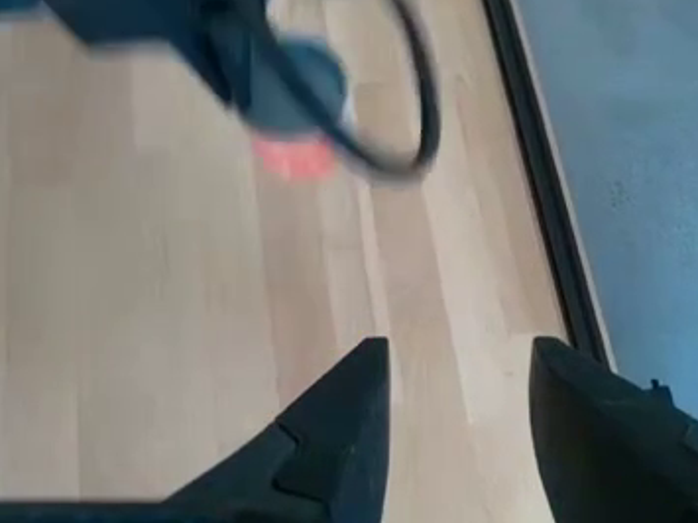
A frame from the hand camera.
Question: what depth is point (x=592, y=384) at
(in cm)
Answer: It's roughly 8.0cm from the lens.

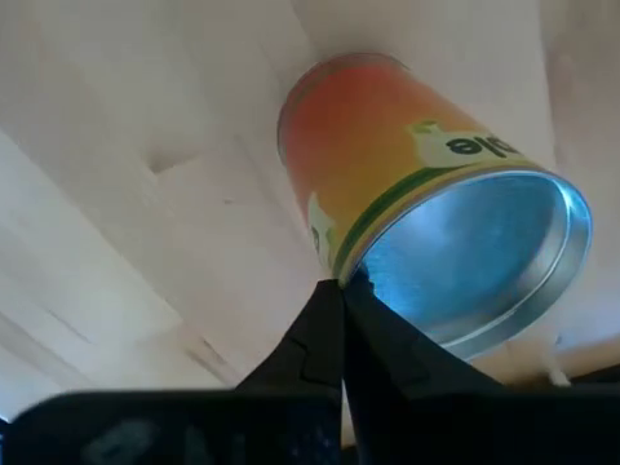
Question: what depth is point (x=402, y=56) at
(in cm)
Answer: It's roughly 17.8cm from the lens.

